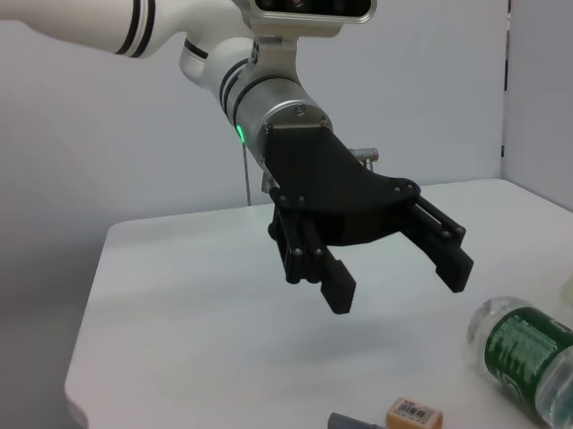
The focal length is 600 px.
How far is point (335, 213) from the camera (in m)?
0.35
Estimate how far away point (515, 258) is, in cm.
67.7
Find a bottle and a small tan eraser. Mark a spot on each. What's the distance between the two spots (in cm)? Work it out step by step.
Bottle: at (559, 375), depth ~ 38.3 cm
Small tan eraser: at (408, 414), depth ~ 40.9 cm
Offset in the image plane ~ 9.9 cm
Depth offset = 40.9 - 38.3 = 2.6 cm
Distance = sqrt(offset in the image plane**2 + depth offset**2) = sqrt(9.9**2 + 2.6**2) = 10.2 cm
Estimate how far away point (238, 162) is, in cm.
87.9
